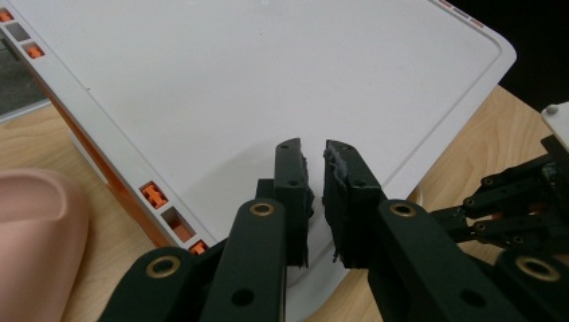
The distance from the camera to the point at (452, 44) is 0.187 metres.
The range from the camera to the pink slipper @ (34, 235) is 0.188 metres.
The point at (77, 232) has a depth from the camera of 0.219 metres.
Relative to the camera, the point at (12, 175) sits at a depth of 0.215 metres.
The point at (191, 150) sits 0.110 metres from the camera.
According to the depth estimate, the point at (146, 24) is 0.139 metres from the camera.
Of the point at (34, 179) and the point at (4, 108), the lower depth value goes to the point at (34, 179).
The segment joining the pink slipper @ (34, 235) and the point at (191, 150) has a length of 0.159 metres.
